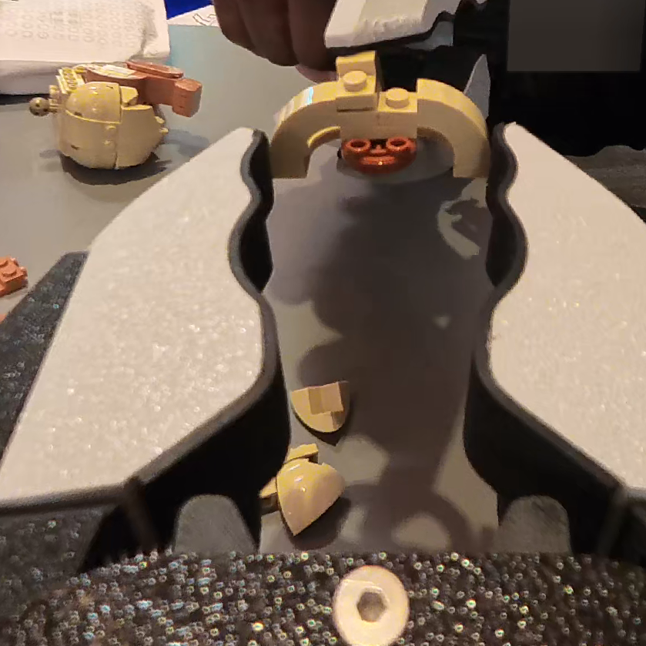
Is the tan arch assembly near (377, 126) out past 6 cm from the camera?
Yes
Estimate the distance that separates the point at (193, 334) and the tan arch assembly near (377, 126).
6.1 cm
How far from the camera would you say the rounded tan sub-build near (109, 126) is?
31.2 cm
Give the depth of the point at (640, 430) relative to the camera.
6.8 cm
